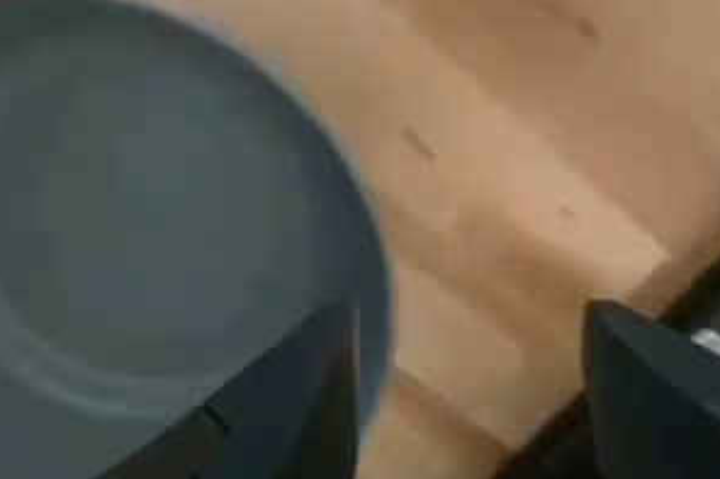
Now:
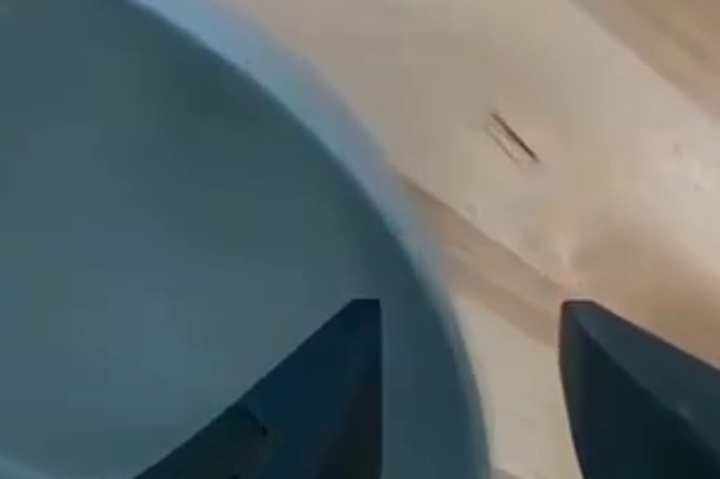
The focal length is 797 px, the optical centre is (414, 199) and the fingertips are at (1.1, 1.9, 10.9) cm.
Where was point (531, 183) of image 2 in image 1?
[431, 175]
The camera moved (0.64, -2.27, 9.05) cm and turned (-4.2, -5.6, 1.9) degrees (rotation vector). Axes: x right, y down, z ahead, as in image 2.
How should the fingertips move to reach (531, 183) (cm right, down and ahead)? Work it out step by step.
In image 1: (431, 175)
Lens distortion: small
Corrected for the turn = (431, 175) rotated by (4.2, 5.6, -1.9) degrees = (508, 114)
Parallax in y = 114 - 183 = -69 px
Pixels from centre = 114 - 199 = -85 px
Depth = (focal length * move down - pixels from centre * move ahead) / parallax = (797 * (-2.27) - (-85) * 9.05) / (-69) = (-1809.19 - (-769.25)) / (-69) = -1039.94 / (-69) = 15.1 cm
Right of the camera = (x - centre x) * depth / focal length = (531 - 414) * 15.1 / 797 = 2.2 cm
Down from the camera = (y - centre y) * depth / focal length = (183 - 199) * 15.1 / 797 = -0.3 cm
Offset = (right, down, depth) - fingertips = (2.2, -0.3, 15.1) - (1.1, 1.9, 10.9) = (1.1, -2.2, 4.2) cm
Between the fingers? no
